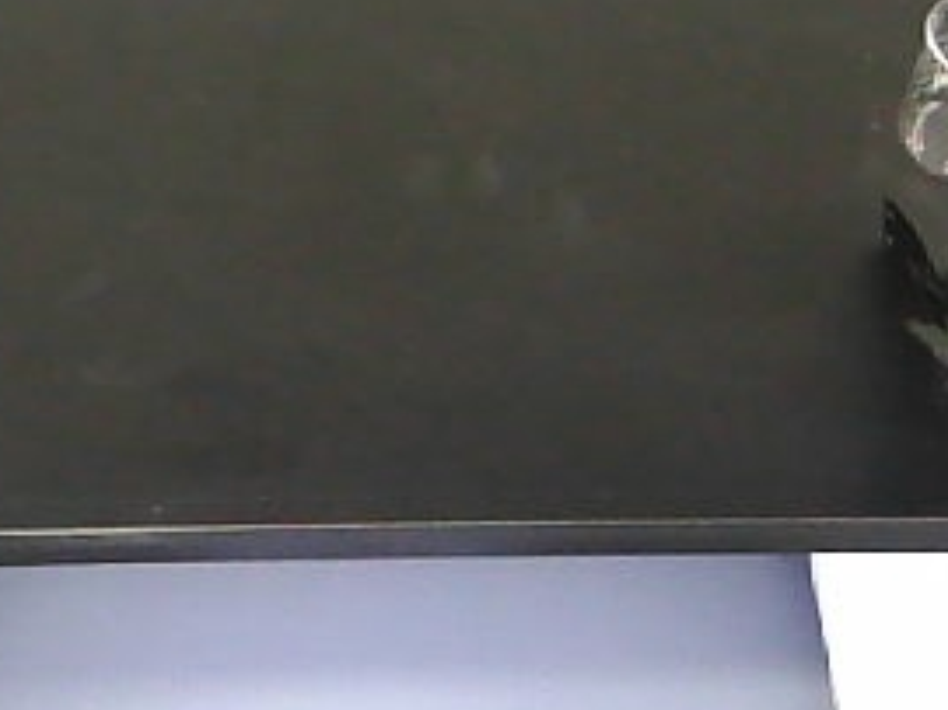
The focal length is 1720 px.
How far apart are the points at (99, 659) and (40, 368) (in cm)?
80.5
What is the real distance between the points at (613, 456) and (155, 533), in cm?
15.3
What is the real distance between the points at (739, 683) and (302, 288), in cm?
84.2
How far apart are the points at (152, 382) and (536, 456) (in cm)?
13.4
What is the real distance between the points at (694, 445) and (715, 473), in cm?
1.2
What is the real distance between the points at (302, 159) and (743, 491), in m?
0.205
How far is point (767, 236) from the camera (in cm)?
62.8
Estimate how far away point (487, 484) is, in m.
0.569
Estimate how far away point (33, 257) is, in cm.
62.8
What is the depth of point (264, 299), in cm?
61.5
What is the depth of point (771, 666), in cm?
133.3
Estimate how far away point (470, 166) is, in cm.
65.7
